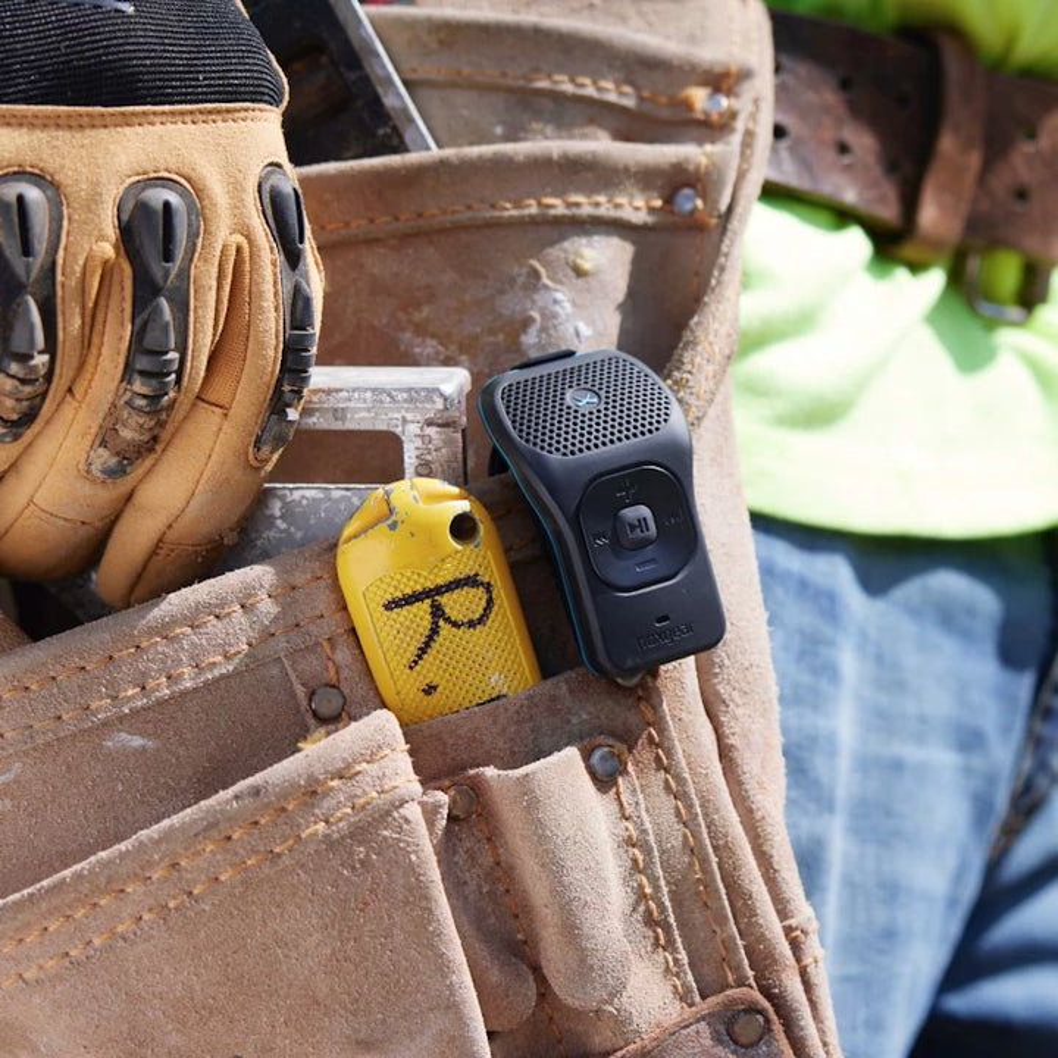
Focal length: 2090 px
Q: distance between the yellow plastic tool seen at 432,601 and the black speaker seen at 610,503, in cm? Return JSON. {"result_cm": 6.0}
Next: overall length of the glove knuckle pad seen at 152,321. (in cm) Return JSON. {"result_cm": 8.0}
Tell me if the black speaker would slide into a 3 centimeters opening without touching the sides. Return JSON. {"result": false}
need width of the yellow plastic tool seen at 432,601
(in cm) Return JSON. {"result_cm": 4.7}
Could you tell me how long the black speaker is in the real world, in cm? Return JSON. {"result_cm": 9.6}
